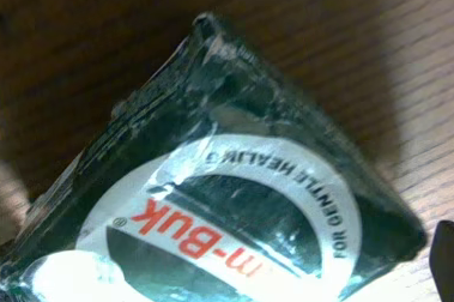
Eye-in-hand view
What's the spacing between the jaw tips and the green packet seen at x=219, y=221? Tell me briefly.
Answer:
The green packet seen at x=219, y=221 is located 2.7 centimetres from the end effector's fingertips.
